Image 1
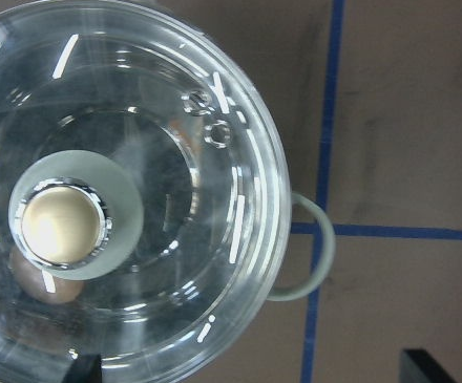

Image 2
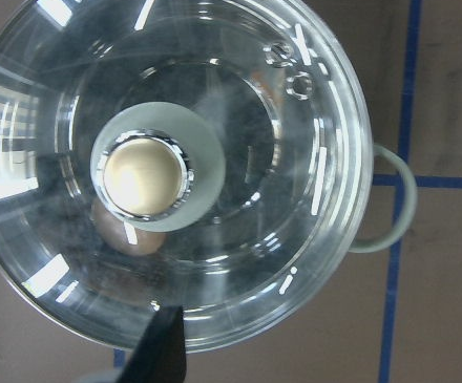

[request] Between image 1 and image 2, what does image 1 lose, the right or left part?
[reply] Left
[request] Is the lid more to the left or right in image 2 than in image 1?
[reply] Right
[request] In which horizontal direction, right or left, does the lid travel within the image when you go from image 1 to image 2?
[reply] Right
